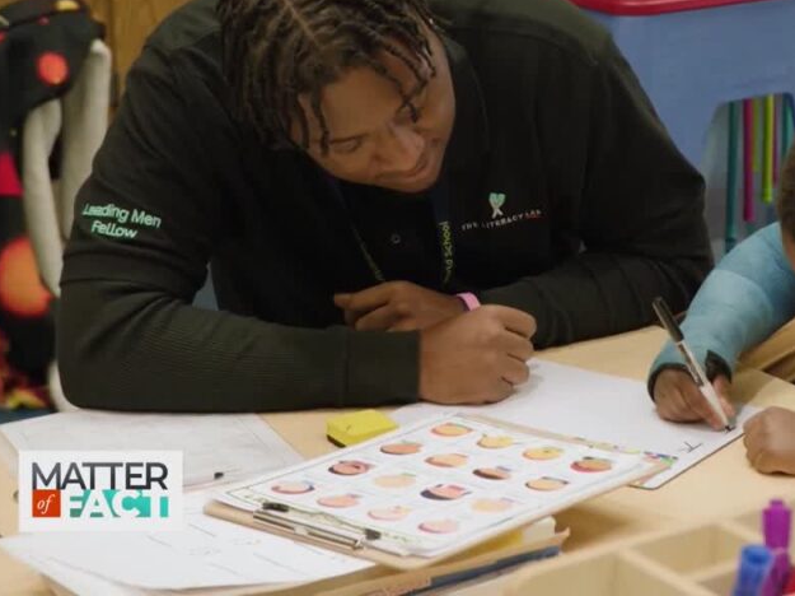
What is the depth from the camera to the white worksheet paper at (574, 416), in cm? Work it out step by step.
Edge pixels: (394, 416), (752, 409)
Real size across the view ≈ 32.6 cm
Size in the image = √((752 - 394)² + (416 - 409)²) = 358 px
Focal length ≈ 1590 px
Depth = focal length · real size / size in the image = 1590 · 32.6 / 358 = 144.8 cm
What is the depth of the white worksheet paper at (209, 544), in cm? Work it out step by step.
Edge pixels: (41, 574), (368, 562)
Real size across the view ≈ 23.3 cm
Size in the image = √((368 - 41)² + (574 - 562)²) = 327 px
Depth = focal length · real size / size in the image = 1590 · 23.3 / 327 = 113.3 cm
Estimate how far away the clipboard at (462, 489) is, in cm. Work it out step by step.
Edge pixels: (212, 509), (657, 466)
Real size across the view ≈ 32.6 cm
Size in the image = √((657 - 212)² + (509 - 466)²) = 447 px
Depth = focal length · real size / size in the image = 1590 · 32.6 / 447 = 116.0 cm
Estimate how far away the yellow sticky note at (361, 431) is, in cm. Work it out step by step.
Edge pixels: (326, 437), (393, 418)
Real size across the view ≈ 6.2 cm
Size in the image = √((393 - 326)² + (437 - 418)²) = 70 px
Depth = focal length · real size / size in the image = 1590 · 6.2 / 70 = 140.8 cm
